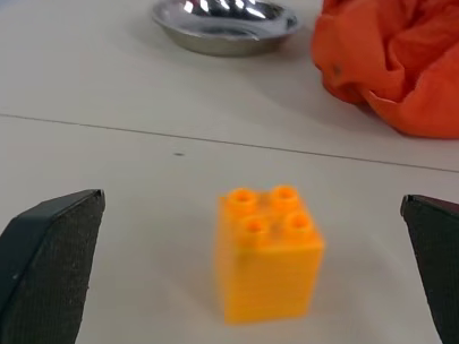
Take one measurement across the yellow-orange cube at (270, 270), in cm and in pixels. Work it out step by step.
Physical size ≈ 4.9 cm
Opposite edges: (266, 193), (274, 318)
Size in the image = sqrt((274 - 266)^2 + (318 - 193)^2) = 125 px
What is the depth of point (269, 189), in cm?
24.6
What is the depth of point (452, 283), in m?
0.082
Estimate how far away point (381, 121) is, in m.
0.324
